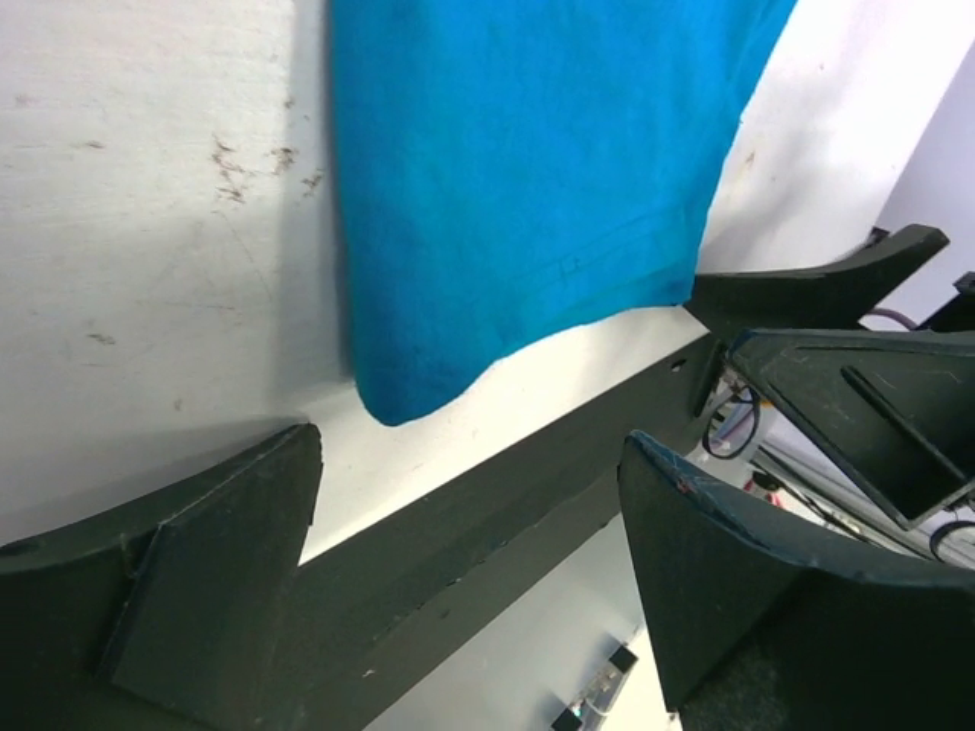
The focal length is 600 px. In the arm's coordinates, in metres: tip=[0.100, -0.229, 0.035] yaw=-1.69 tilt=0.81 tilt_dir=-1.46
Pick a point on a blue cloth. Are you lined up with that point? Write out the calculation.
Blue cloth: at (533, 145)
Going straight down, the gripper lands at: (431, 415)
Error right in the image ~ 0.047 m
Error up in the image ~ 0.056 m
Image right, in the arm's axes = (cos(yaw), sin(yaw)) = (cos(-1.69), sin(-1.69)) = (-0.119, -0.993)
Image up, in the arm's axes = (-sin(yaw), cos(yaw)) = (0.993, -0.119)
Move = error right * image right + error up * image up = 0.047 * (-0.119, -0.993) + 0.056 * (0.993, -0.119) = (0.050, -0.053) m
Target = tip + move = (0.100, -0.229) + (0.050, -0.053) = (0.150, -0.282) m
Length of the move = sqrt(0.050**2 + (-0.053)**2) = 0.073 m
Lined up (within 0.02 m)? 0.073 >= 0.02, so no
